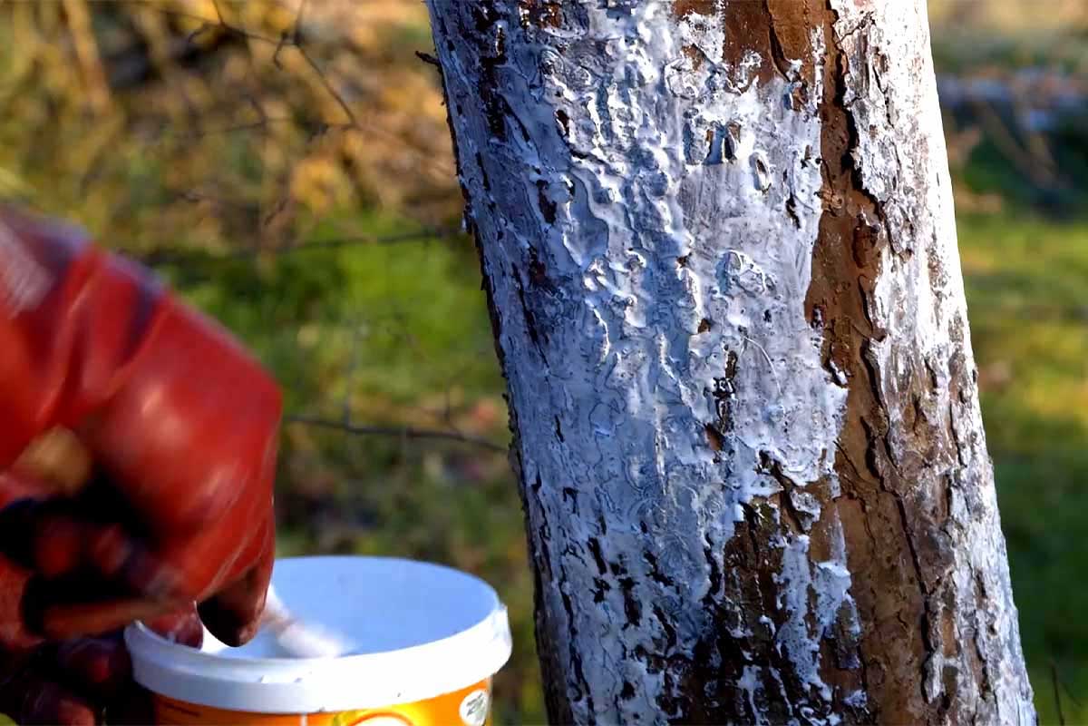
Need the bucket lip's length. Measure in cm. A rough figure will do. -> 16
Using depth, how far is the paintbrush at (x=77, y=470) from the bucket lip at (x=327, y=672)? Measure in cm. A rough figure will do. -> 17
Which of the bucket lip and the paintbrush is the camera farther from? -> bucket lip
